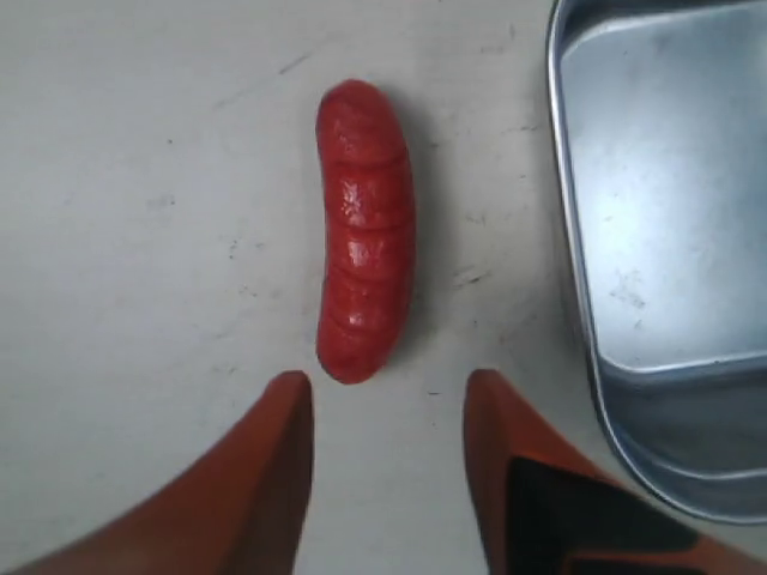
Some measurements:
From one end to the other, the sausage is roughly 9.1 cm.
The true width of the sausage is 2.7 cm.
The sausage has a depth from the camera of 17.1 cm.
